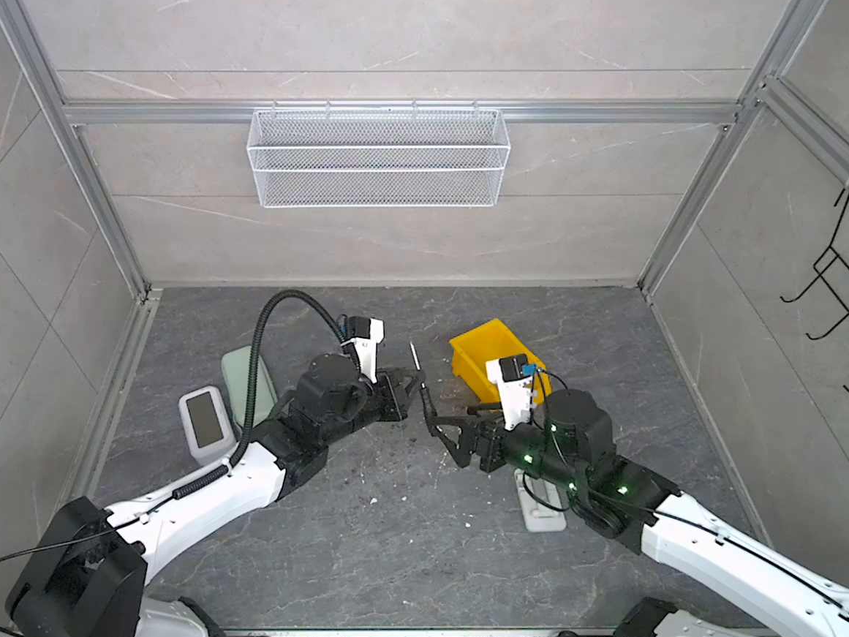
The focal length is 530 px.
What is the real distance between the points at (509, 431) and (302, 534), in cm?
40.5
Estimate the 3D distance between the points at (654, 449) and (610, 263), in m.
0.462
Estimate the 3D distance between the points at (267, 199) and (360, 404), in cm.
47.9
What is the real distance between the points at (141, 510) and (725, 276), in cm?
108.0
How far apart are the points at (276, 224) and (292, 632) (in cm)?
77.3
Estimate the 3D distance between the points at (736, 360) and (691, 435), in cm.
16.6
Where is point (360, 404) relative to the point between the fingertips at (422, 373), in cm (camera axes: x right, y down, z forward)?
-9.0, 3.1, -10.2
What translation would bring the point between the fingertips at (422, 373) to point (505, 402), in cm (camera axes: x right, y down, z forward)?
9.6, 2.9, -10.6
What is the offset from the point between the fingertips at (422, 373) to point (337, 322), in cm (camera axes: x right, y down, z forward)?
-12.0, -7.3, -7.7
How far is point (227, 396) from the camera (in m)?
1.015
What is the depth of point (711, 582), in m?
0.507
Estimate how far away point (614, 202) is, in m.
1.106
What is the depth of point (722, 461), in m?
1.013
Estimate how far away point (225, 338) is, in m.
1.140
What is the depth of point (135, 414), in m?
1.020
